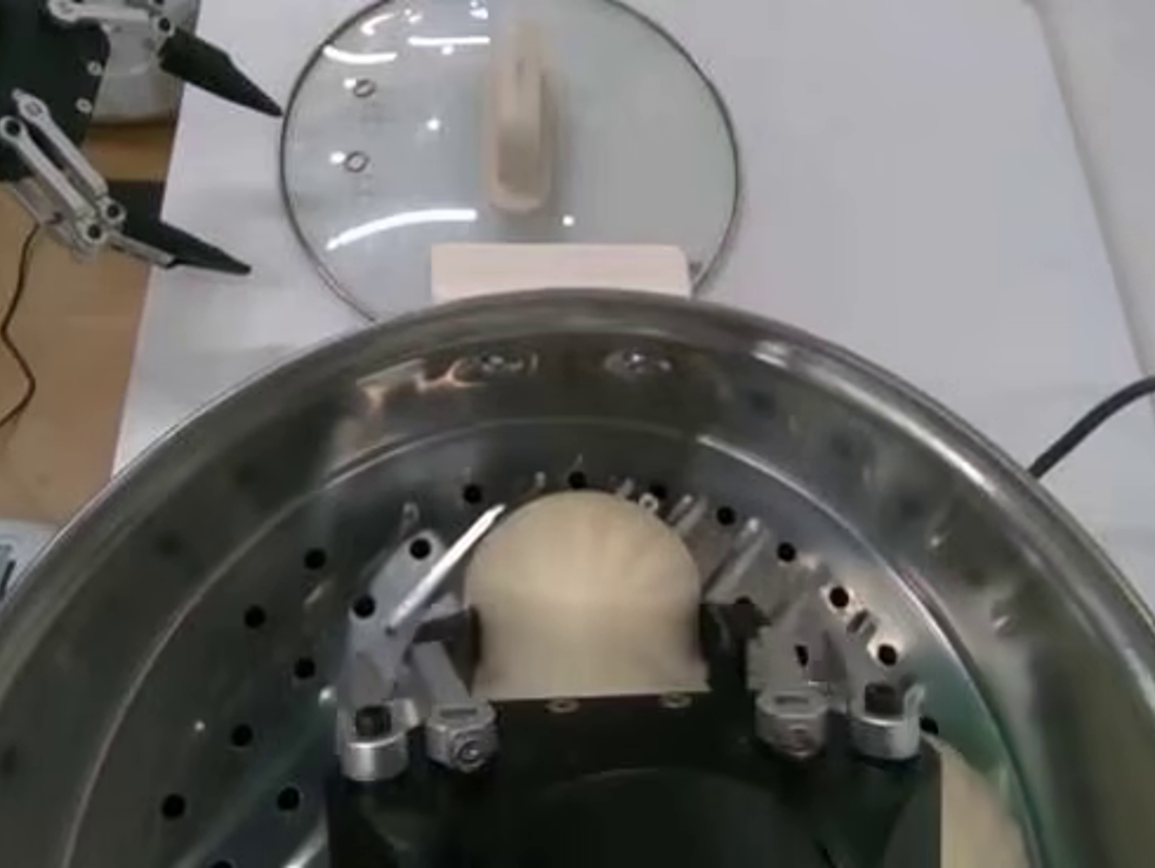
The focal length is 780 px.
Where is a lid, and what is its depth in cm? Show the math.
Location: (385, 133)
Opposite edges: (284, 171), (727, 121)
Apparent size = sqrt((727 - 284)^2 + (171 - 121)^2) = 446 px
Actual size: about 26.4 cm
Distance = focal length * actual size / apparent size = 780 * 26.4 / 446 = 46.2 cm
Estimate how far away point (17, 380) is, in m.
1.143
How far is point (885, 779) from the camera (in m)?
0.140
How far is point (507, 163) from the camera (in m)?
0.416
